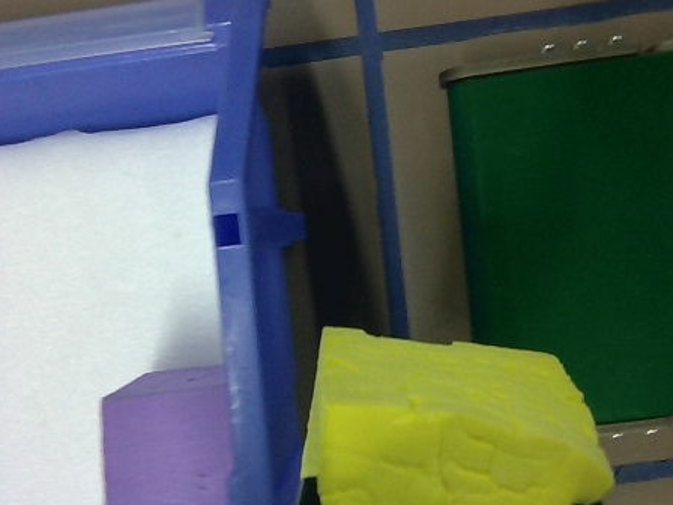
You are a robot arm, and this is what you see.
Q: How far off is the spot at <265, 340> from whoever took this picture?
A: About 25.1 centimeters.
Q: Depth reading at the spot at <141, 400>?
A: About 27.8 centimeters.
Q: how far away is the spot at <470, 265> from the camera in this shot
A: About 29.1 centimeters.
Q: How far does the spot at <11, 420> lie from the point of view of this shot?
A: About 34.4 centimeters.
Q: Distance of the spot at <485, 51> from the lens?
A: About 34.8 centimeters.
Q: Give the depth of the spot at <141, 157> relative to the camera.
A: About 33.5 centimeters.
